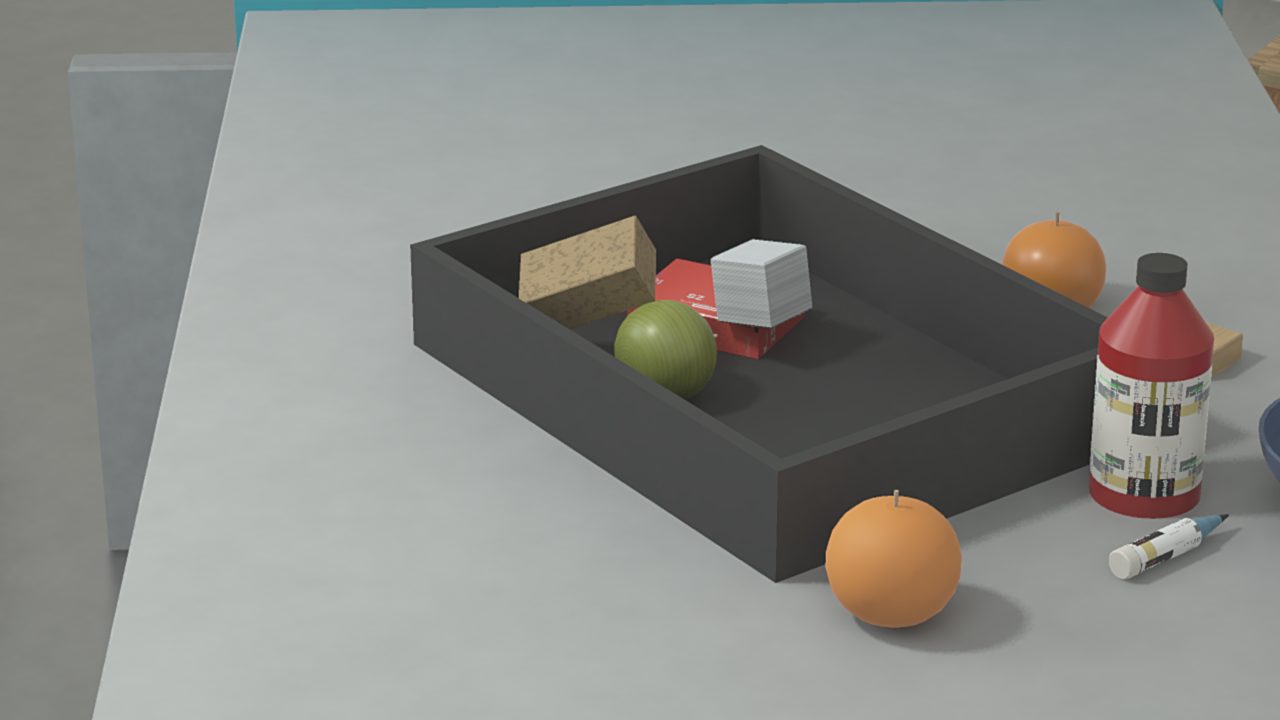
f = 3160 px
how far away is the spot at pixel 67,418 from the camera in this shot
Options: 107.9 feet | 26.2 feet | 12.9 feet | 53.2 feet
12.9 feet
Give me the depth of the bottle at pixel 1152,397.
Options: 4.4 feet | 6.2 feet
6.2 feet
Distance of the marker at pixel 1161,545 from camera < 4 feet?
Options: Yes | No
No
Out of the spot at pixel 1068,98 and the spot at pixel 1106,475, which one is the farther away?
Options: the spot at pixel 1068,98 | the spot at pixel 1106,475
the spot at pixel 1068,98
From this vantage point, how far off is the box at pixel 591,274?
Options: 11.6 feet | 3.9 feet | 6.7 feet
6.7 feet
How far is the block at pixel 761,283 from me, looking through this camera?
Options: 11.9 feet | 35.9 feet | 20.6 feet | 6.8 feet
6.8 feet
distance camera the spot at pixel 915,592
Options: 2.9 feet | 5.8 feet | 1.5 feet
5.8 feet
What's the distance from my viewpoint to the spot at pixel 1042,452?
Options: 6.5 feet | 10.1 feet
6.5 feet
